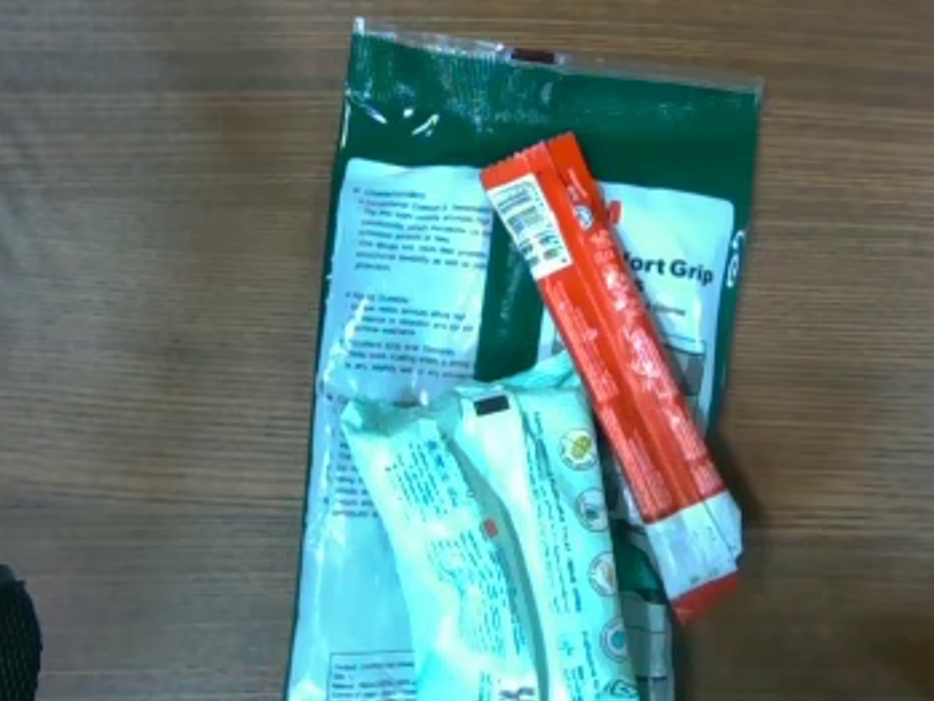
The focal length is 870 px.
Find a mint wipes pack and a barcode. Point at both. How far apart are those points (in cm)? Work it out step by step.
Mint wipes pack: at (434, 327), depth: about 28.2 cm
Barcode: at (517, 199), depth: about 27.4 cm
Difference in the image plane: about 4.9 cm
Depth difference = 28.2 - 27.4 = 0.8 cm
Total distance = sqrt(difference in the image plane^2 + depth difference^2) = sqrt(4.9^2 + 0.8^2) = 5.0 cm
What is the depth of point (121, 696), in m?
0.285
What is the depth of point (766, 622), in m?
0.300
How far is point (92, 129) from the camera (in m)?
0.291
